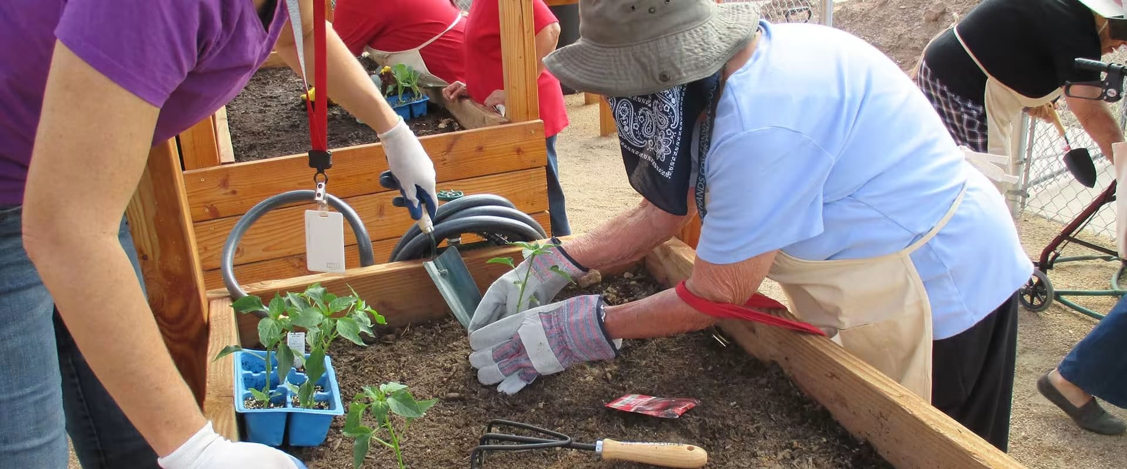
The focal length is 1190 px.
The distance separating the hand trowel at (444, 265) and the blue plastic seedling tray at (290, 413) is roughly 0.50 metres.
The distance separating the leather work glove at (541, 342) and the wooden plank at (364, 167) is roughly 1.19 metres.
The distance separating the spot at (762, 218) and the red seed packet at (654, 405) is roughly 0.36 metres.
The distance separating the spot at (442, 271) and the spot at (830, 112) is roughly 0.80 metres.
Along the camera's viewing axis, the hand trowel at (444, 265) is 2.11 metres out.
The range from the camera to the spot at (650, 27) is 1.59 metres.
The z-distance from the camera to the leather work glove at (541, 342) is 1.85 metres.
